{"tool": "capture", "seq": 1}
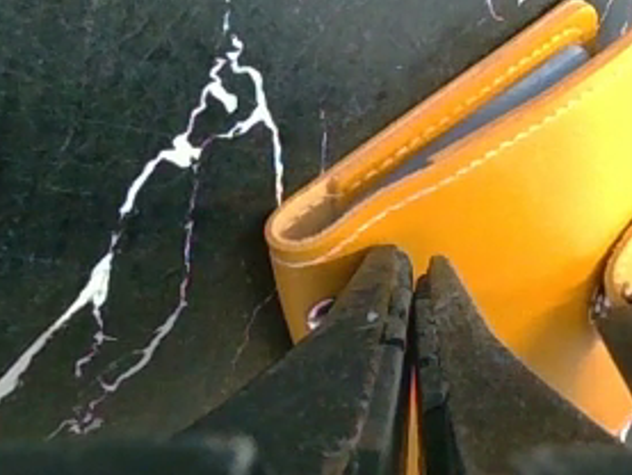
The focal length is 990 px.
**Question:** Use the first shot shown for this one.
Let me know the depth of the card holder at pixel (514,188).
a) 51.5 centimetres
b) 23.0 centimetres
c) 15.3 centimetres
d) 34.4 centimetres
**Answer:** c

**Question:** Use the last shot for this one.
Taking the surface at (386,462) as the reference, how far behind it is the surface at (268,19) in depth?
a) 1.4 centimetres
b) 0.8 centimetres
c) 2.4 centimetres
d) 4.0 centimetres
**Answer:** d

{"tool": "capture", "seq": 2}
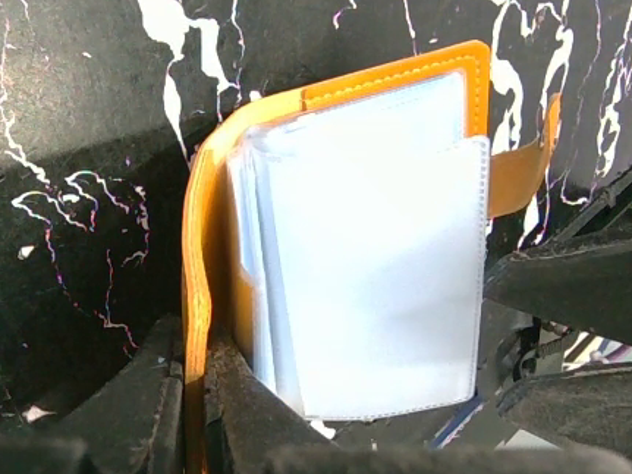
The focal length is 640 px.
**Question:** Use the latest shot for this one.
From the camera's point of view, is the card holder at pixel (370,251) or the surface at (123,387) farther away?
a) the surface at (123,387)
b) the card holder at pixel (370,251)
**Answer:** b

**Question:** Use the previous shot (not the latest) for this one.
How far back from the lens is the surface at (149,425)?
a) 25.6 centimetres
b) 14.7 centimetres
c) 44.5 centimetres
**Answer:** b

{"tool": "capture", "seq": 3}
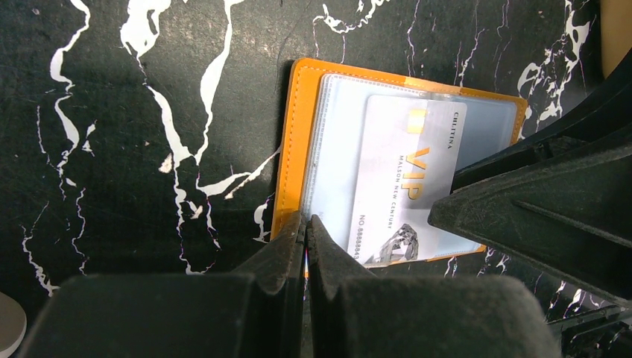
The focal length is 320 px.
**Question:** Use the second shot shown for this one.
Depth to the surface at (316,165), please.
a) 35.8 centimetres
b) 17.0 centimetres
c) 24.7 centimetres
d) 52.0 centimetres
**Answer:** b

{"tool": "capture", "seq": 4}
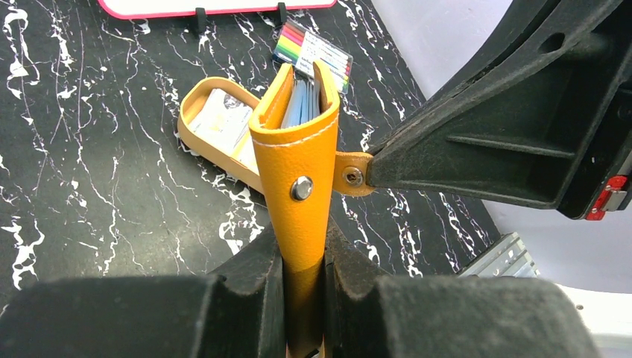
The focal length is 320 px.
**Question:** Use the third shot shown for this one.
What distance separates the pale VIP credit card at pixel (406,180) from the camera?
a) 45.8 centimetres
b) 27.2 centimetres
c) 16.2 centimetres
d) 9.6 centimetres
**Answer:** c

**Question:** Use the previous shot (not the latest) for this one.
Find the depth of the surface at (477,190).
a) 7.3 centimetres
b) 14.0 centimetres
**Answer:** b

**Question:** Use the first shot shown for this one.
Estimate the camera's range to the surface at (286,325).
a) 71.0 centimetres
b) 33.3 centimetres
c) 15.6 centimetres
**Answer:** c

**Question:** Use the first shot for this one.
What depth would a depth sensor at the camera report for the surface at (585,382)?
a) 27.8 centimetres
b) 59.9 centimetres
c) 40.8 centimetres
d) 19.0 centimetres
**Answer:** d

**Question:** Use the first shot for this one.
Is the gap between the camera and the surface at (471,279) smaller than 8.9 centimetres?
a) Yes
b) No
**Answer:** b

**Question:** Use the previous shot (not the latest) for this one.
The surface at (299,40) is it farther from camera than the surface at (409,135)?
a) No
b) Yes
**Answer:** a

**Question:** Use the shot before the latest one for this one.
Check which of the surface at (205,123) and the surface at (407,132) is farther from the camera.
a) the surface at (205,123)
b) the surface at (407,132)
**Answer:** b

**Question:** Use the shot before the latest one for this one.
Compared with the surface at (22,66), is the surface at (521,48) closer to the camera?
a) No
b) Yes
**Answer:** a

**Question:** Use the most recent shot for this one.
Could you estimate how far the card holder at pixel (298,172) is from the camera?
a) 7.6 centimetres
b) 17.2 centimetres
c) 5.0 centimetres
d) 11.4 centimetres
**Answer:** a

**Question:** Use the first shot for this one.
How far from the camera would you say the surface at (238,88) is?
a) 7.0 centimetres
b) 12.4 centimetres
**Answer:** b

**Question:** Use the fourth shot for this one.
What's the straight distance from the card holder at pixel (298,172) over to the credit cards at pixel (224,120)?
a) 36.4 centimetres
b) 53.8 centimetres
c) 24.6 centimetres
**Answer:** a

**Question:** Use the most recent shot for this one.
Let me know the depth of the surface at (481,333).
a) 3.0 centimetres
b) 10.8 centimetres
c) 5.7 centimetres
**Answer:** a

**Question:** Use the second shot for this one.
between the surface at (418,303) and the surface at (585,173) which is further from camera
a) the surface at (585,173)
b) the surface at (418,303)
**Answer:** a

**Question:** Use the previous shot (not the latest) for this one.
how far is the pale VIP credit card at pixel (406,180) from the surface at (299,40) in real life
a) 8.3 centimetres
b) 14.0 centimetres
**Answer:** a

